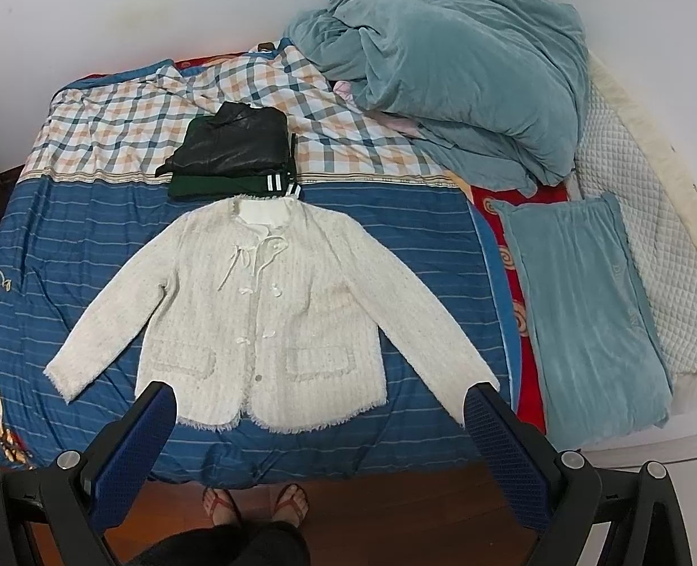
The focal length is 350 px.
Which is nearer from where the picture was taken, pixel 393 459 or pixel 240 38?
pixel 393 459

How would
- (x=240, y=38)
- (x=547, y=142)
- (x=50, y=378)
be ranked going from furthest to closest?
1. (x=240, y=38)
2. (x=547, y=142)
3. (x=50, y=378)

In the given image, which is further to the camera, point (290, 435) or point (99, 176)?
point (99, 176)

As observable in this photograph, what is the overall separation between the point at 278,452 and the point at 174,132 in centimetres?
92.3

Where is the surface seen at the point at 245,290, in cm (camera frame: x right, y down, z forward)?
(-20.9, 1.6, 69.6)

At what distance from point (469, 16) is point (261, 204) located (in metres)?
0.80

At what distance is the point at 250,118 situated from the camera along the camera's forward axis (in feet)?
2.60

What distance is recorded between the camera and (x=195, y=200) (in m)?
0.79

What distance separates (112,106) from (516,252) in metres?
1.40

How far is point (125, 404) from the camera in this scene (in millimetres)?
550

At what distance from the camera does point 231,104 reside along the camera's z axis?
79.6 centimetres

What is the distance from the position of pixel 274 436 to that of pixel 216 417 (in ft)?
0.37

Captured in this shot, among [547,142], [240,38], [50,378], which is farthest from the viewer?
[240,38]

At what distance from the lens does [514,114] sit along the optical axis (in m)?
0.71

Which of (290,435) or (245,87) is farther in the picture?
(245,87)

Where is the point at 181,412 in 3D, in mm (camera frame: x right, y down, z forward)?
(-302, 239, 558)

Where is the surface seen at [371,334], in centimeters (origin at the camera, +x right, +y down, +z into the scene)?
(4.6, 10.0, 67.8)

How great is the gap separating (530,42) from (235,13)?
3.304 feet

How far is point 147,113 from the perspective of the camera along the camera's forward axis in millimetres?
937

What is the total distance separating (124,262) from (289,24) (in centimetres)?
99.1

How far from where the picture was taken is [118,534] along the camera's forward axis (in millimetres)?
727

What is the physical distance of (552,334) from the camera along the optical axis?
0.69m

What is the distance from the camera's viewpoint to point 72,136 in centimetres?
85.4
